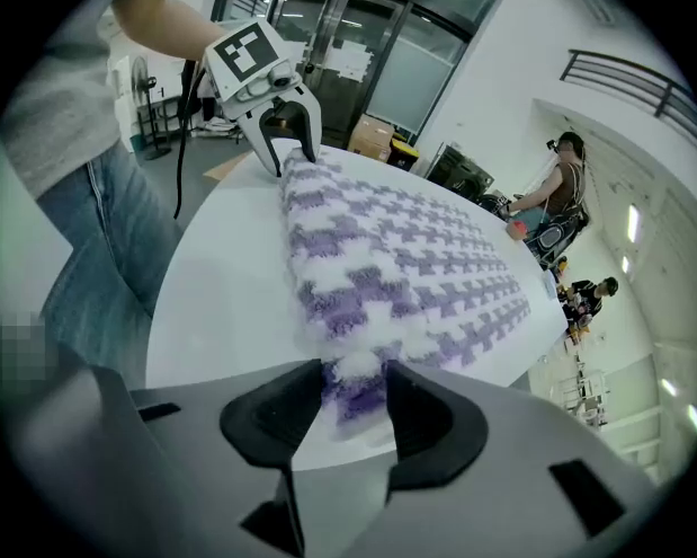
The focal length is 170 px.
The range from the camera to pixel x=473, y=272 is 25.5cm.
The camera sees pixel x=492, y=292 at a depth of 24.9cm.
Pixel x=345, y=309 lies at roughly 12.3cm from the camera.
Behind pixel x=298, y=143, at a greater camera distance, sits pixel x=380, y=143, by 146.0cm.
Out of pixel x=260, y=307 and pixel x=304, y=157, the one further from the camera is pixel x=304, y=157.
